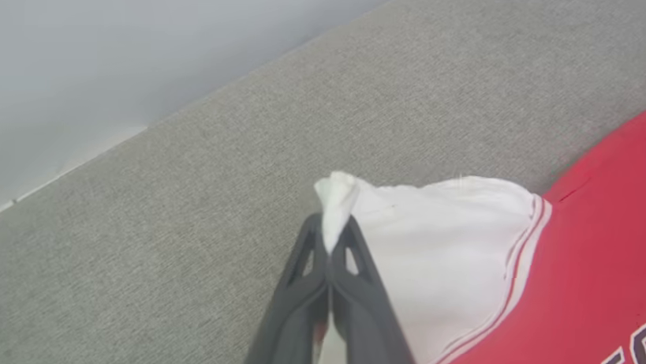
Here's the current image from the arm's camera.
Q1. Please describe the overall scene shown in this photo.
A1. A dark gripper is pinching the white part of a red and white garment. The garment lies on a grey textured surface, and a pale, smooth surface is visible in the upper left corner.

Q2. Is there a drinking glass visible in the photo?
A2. No, there is no drinking glass visible in the photo.

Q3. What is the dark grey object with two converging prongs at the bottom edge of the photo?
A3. A gripper

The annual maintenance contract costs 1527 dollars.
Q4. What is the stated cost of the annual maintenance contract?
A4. 1527 dollars

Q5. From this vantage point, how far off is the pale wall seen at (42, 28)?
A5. 0.342 m

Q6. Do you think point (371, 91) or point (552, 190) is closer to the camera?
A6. point (552, 190)

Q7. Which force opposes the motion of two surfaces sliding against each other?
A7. Friction

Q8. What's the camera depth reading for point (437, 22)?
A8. 0.350 m

